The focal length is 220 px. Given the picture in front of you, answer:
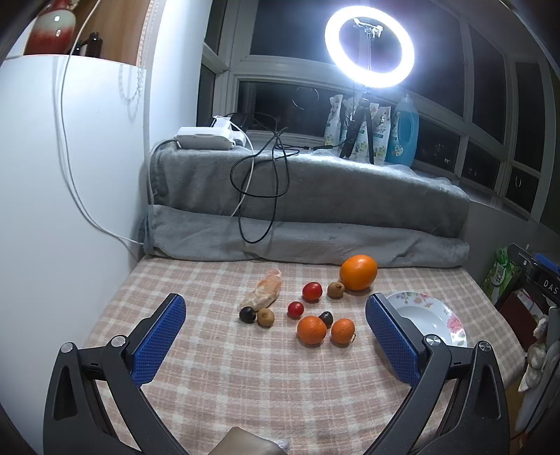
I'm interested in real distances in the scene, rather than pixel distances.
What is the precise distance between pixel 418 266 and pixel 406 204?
15.6cm

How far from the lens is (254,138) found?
1.048 meters

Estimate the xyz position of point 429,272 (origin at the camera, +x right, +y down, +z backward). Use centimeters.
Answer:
(38.0, 9.8, -42.9)

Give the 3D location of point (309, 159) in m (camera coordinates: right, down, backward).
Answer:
(0.066, -0.143, -0.401)

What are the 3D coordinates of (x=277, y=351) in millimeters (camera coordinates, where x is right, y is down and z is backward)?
(2, 157, -256)

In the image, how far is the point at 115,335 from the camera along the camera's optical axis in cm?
22.4

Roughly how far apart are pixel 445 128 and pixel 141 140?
1628mm

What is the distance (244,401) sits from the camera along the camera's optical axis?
0.610ft

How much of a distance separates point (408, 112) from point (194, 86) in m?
0.746

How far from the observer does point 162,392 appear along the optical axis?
174mm

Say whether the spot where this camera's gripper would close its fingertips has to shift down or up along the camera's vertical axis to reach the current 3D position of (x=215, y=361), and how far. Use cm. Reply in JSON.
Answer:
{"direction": "down", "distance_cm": 12.7}

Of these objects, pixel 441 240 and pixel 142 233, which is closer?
pixel 142 233

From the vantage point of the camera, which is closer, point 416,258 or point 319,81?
point 416,258

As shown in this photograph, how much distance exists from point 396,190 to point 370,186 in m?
0.067

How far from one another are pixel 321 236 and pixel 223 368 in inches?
11.75

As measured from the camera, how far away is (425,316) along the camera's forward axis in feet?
0.961

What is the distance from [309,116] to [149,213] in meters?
0.989

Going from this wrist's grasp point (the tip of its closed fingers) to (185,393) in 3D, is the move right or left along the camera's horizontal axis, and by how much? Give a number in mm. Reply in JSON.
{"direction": "left", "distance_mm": 104}

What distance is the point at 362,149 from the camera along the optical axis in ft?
2.431

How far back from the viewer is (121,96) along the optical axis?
24.5 cm

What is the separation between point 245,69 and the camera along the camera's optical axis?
33.77 inches

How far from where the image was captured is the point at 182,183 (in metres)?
0.406

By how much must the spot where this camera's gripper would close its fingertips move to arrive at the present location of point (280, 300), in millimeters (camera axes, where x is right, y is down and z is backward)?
(8, 76, -213)

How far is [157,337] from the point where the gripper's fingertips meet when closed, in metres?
0.076

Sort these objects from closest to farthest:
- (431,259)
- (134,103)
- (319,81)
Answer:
(134,103)
(431,259)
(319,81)

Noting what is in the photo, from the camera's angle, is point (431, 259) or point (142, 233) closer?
point (142, 233)

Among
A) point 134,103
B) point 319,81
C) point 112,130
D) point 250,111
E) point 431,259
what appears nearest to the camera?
point 112,130
